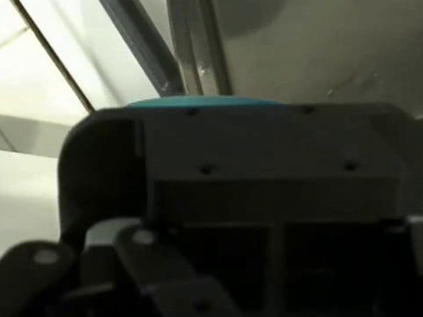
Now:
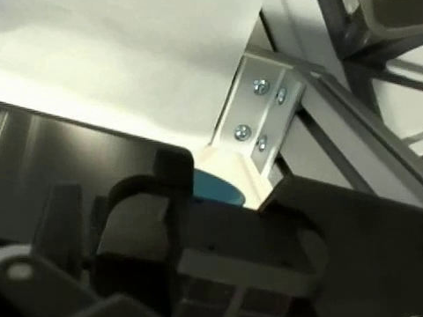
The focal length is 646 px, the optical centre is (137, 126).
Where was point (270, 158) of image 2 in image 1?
out of view
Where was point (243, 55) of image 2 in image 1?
hidden
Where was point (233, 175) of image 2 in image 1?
out of view
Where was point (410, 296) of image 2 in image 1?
out of view
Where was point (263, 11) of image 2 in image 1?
hidden
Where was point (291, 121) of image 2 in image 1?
out of view
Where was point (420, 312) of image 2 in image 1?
out of view
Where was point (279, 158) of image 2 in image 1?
out of view
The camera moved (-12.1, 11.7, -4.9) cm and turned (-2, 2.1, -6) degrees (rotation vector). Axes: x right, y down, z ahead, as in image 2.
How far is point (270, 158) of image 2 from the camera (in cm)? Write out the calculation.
Match in image 1: out of view, so can't triangulate
Depth by eye ≈ 49.1 cm
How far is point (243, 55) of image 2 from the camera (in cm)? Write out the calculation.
Match in image 1: hidden, so can't triangulate
Depth by eye ≈ 49.5 cm
